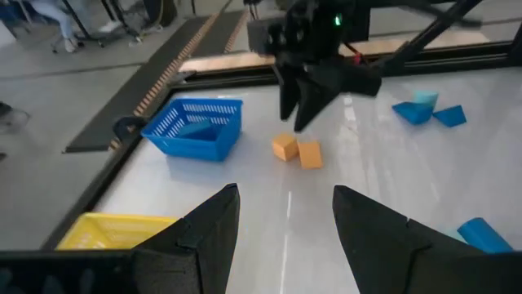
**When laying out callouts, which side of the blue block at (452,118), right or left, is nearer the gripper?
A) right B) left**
B

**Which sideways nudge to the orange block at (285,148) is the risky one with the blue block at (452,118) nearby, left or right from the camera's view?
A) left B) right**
B

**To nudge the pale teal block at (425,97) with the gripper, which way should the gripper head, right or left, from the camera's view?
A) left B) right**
B

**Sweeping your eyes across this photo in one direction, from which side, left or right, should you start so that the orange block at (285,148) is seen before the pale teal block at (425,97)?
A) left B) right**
A

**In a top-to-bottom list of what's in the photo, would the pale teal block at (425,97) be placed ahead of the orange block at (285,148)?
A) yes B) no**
A

